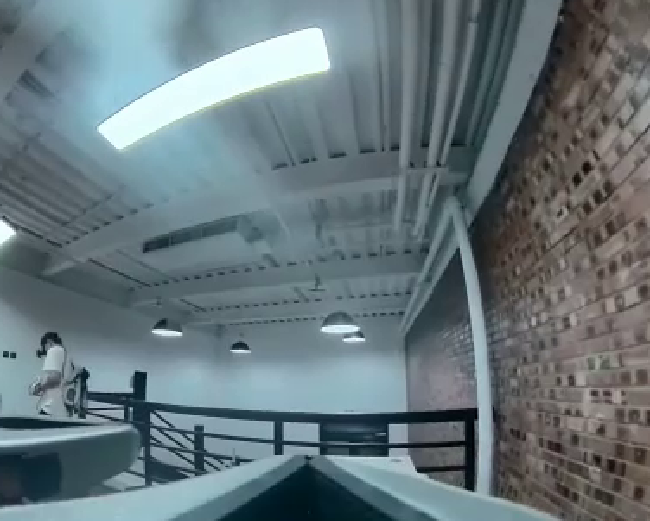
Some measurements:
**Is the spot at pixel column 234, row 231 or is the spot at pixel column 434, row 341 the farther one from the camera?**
the spot at pixel column 434, row 341

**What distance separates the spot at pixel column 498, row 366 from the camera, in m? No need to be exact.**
1.5 meters

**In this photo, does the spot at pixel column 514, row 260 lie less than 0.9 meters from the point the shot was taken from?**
no

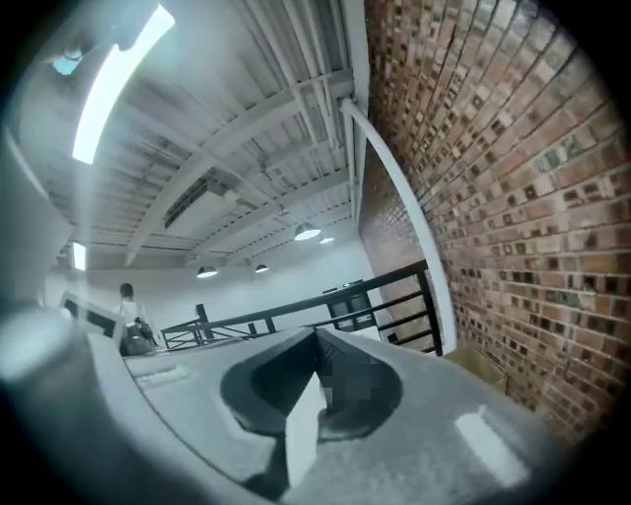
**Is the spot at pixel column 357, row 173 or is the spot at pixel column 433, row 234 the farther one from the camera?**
the spot at pixel column 357, row 173

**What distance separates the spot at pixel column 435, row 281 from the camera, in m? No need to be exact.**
0.8 meters

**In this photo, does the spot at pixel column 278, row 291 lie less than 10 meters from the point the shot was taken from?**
yes

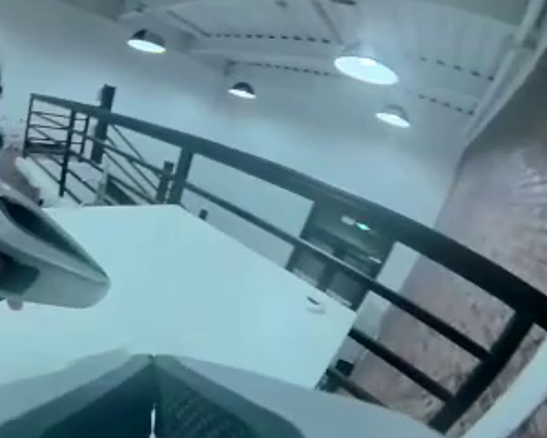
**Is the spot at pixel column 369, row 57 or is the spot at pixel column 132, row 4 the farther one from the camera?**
the spot at pixel column 132, row 4

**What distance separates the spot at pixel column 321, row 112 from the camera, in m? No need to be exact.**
6.0 meters

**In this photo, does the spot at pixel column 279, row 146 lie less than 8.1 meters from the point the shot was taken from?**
yes

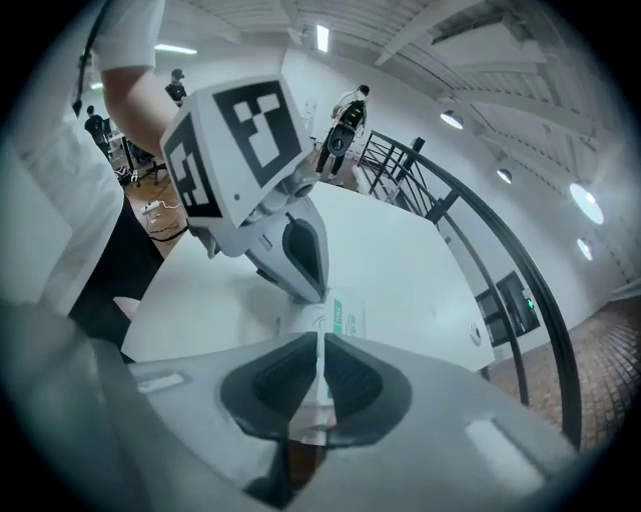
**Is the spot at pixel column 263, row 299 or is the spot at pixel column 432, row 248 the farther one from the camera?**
the spot at pixel column 432, row 248

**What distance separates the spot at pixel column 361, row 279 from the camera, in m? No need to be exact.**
0.3 meters

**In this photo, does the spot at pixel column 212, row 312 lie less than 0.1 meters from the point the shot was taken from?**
no

